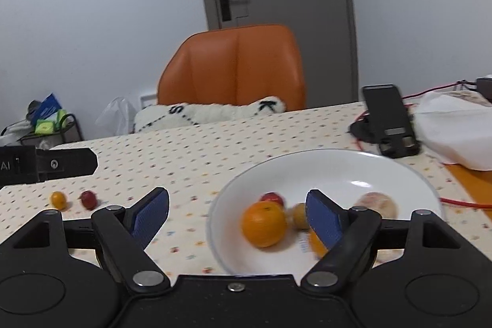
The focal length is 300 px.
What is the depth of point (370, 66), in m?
1.556
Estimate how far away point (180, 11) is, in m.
1.638
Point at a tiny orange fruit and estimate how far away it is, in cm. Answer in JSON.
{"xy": [263, 223], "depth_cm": 23.9}
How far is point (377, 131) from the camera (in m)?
0.374
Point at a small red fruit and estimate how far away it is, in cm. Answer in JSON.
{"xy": [87, 197], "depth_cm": 34.4}
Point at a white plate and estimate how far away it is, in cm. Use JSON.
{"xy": [345, 174], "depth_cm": 30.6}
